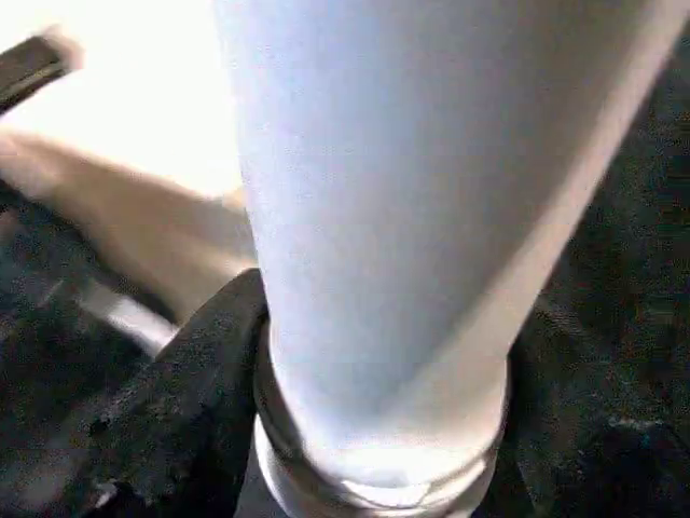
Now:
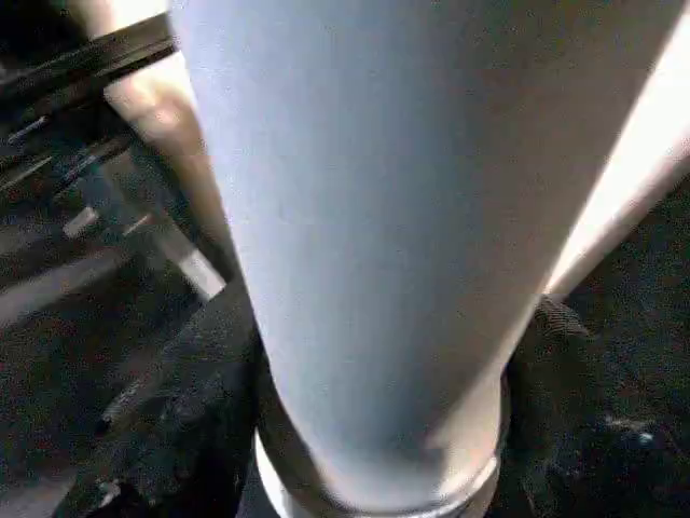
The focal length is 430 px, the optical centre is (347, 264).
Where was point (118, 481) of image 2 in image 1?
on the gripper
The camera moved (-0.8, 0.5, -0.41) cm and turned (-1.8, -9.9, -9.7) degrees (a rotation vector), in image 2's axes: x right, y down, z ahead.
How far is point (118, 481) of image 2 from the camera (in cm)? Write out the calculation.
In image 1: it moves with the camera, so can't triangulate
Depth by eye ≈ 5.6 cm
